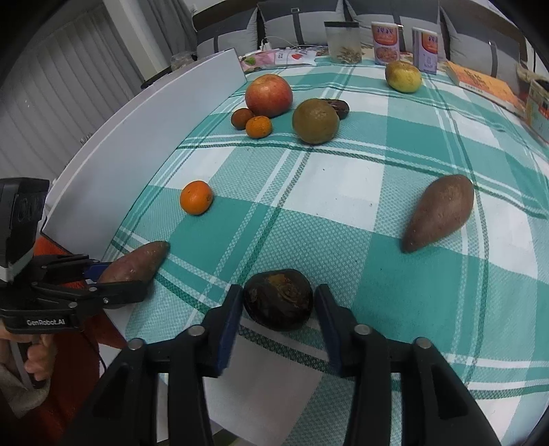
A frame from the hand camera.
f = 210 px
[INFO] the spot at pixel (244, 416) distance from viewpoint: 9.4 cm
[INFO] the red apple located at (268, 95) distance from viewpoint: 22.6 cm
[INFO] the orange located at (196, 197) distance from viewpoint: 17.7 cm
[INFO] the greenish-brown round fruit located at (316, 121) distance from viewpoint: 17.6 cm
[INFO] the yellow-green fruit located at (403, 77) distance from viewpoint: 21.0 cm
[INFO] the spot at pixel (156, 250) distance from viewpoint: 16.5 cm
